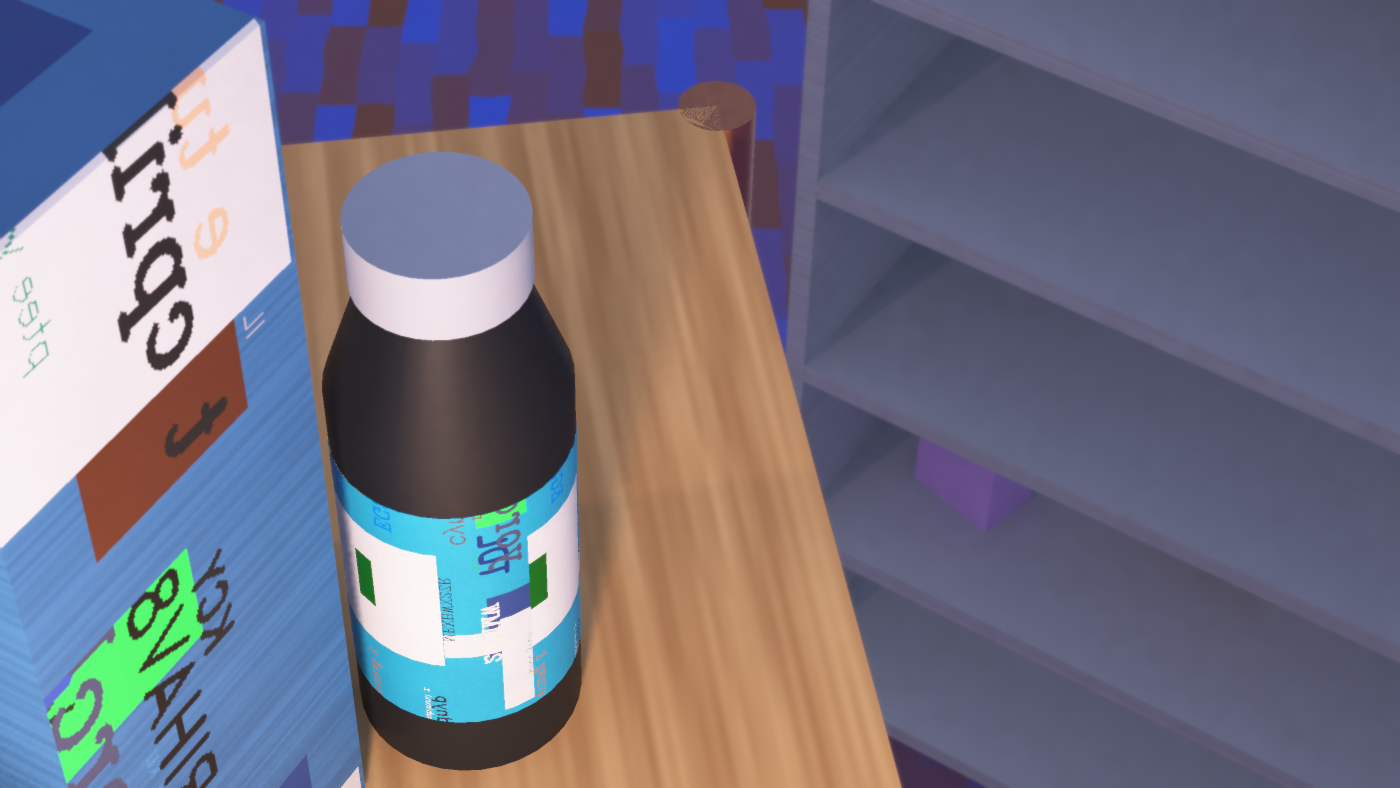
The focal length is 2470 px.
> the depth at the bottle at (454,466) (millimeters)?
398mm
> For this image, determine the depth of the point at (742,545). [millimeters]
497mm
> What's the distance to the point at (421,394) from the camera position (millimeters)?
392mm
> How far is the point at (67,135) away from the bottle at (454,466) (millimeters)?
107mm
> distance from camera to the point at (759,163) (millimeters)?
2428mm
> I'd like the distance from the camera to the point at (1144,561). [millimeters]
1836mm
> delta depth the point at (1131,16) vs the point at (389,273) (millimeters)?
1076mm
